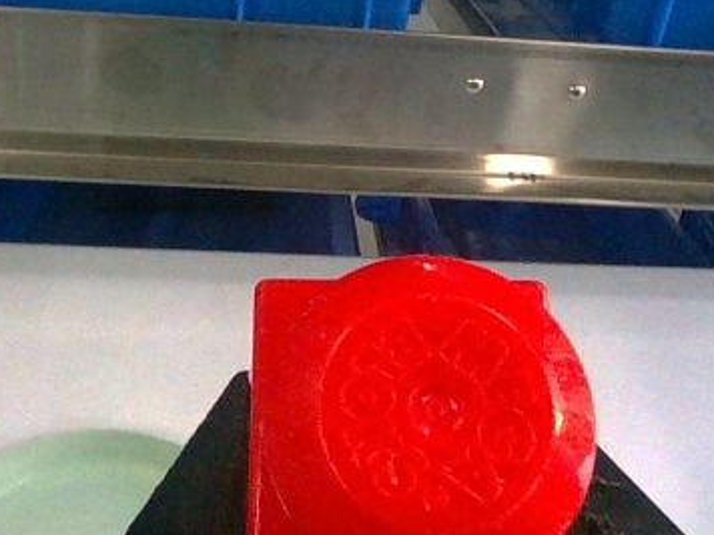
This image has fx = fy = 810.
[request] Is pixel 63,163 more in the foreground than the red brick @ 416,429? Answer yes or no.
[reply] no
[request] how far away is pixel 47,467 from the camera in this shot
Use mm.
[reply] about 390 mm
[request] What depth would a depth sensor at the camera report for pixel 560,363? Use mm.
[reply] about 76 mm
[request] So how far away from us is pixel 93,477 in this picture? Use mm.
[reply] about 394 mm
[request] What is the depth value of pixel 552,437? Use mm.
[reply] about 71 mm
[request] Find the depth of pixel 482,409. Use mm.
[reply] about 71 mm
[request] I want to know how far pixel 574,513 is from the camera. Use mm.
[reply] about 76 mm
